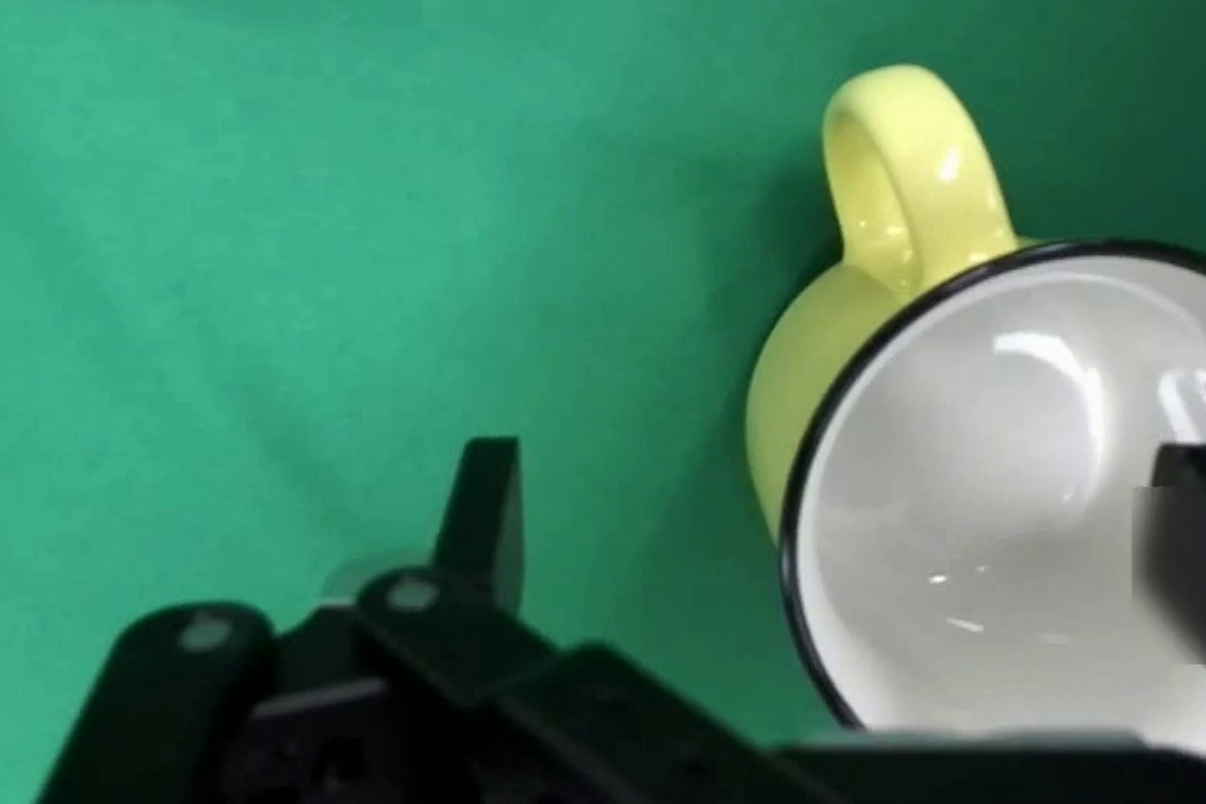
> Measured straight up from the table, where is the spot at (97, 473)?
approximately 0.0 centimetres
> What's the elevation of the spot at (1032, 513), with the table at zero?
approximately 1.7 centimetres
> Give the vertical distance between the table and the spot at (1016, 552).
approximately 2.1 centimetres
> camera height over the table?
approximately 25.9 centimetres
